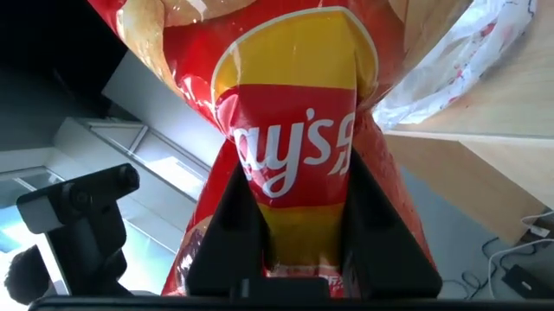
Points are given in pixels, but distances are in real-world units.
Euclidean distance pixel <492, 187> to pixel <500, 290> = 43.2 centimetres
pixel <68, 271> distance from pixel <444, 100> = 53.1 centimetres
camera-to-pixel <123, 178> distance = 23.5 centimetres
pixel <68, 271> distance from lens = 19.2 centimetres
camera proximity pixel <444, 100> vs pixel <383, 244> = pixel <383, 244>
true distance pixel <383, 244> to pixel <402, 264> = 0.7 centimetres
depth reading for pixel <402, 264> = 6.7 centimetres
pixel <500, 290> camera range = 117.8 centimetres
